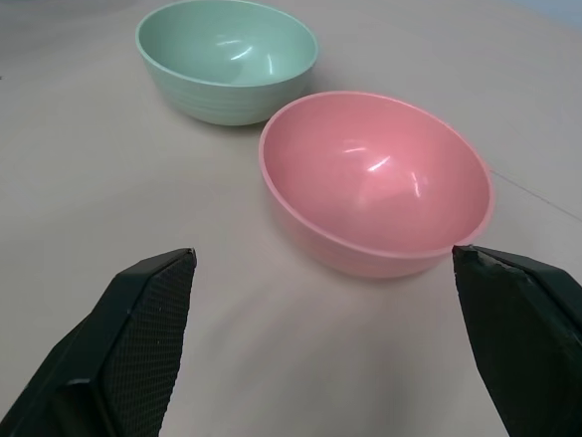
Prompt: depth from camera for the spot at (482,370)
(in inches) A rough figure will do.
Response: About 3 inches from the camera.

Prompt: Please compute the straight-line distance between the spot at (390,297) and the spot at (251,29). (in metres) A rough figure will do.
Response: roughly 0.25 metres

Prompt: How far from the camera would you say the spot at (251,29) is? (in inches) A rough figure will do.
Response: I'd estimate 13 inches.

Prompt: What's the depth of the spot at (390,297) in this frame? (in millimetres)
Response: It's about 227 millimetres away.

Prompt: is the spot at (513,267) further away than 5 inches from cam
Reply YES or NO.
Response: NO.

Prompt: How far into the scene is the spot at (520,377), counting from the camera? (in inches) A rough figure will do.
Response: 3 inches.

